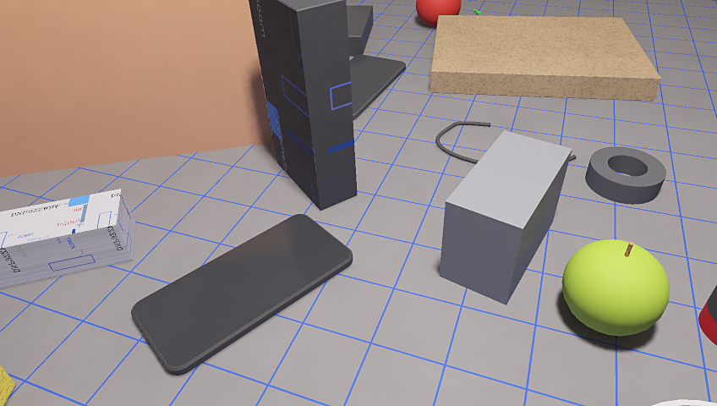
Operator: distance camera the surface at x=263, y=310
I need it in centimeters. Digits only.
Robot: 34.7
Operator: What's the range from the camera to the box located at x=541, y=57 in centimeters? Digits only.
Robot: 59.6
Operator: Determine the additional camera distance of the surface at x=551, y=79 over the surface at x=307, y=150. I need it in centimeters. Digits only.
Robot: 15.4
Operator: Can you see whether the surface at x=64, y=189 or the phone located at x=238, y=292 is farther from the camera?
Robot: surface at x=64, y=189
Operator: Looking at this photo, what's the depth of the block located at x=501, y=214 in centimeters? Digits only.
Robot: 31.7
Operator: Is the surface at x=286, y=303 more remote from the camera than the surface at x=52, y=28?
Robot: No
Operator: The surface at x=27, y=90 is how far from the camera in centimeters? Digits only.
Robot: 45.4
